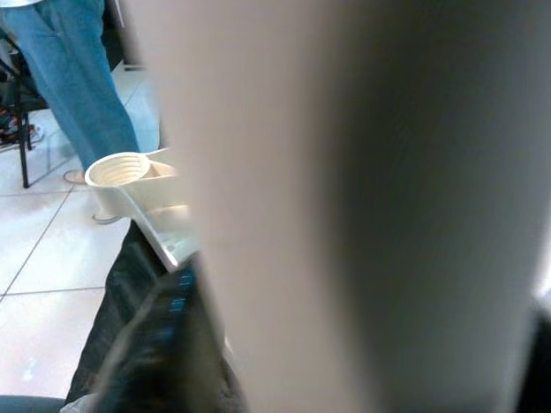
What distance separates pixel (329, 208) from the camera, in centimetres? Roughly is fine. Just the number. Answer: 4
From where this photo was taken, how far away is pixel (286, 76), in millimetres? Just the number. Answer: 38
